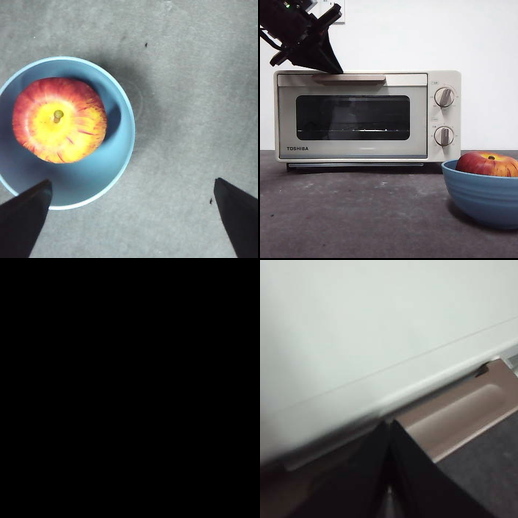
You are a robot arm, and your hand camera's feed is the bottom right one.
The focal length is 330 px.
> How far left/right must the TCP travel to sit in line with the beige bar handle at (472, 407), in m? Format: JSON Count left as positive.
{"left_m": -0.037}
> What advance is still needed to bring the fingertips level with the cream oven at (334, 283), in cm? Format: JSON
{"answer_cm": 5.0}
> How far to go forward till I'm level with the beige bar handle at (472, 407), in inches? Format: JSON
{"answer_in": 1.2}
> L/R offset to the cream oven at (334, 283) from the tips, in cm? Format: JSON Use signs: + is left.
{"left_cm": 2.7}
